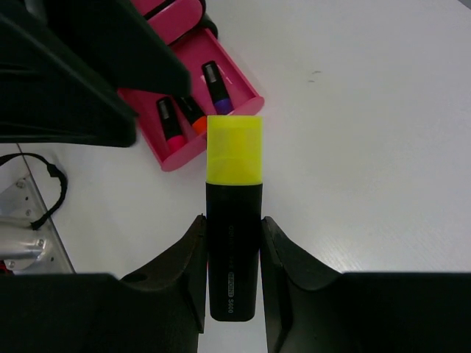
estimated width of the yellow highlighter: 2.5 centimeters
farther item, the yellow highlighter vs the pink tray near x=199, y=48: The pink tray
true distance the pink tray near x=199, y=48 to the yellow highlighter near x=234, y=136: 39.7 centimeters
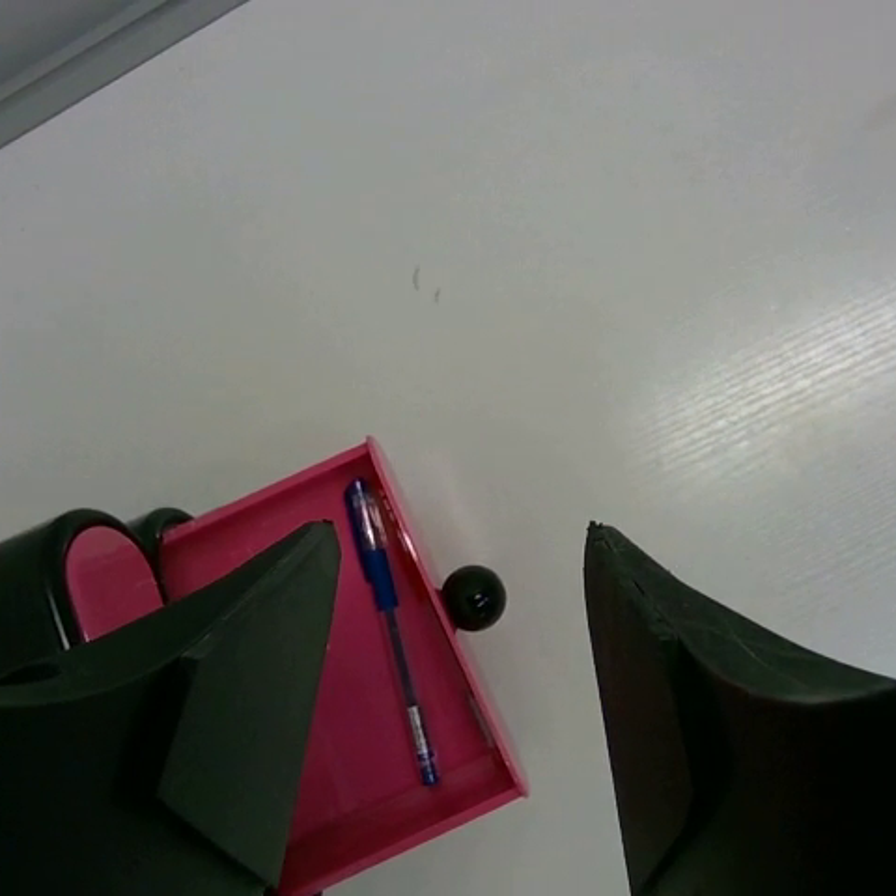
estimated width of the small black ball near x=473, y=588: 2.6 centimeters
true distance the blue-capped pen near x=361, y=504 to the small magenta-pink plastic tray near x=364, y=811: 14.3 centimeters
